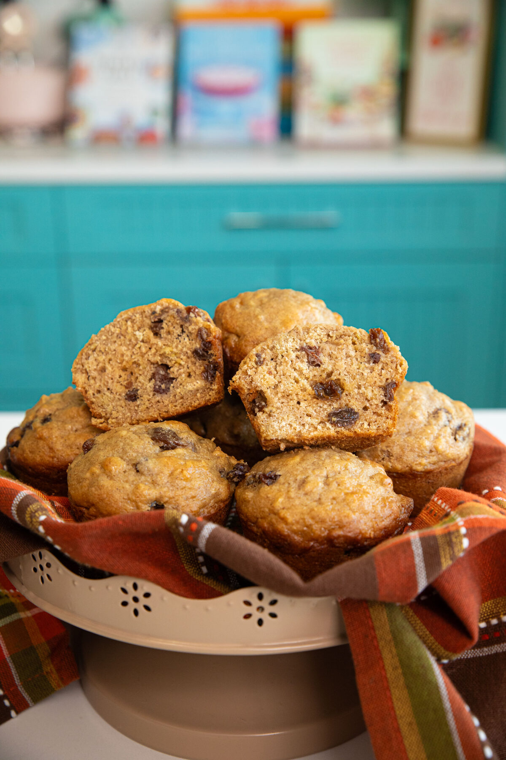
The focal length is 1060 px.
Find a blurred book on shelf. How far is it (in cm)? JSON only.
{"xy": [347, 83], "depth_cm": 214.6}
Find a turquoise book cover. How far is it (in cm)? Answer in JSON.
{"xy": [227, 82], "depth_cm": 214.7}
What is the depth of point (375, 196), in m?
1.92
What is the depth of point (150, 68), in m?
2.15
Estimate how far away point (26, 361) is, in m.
2.00
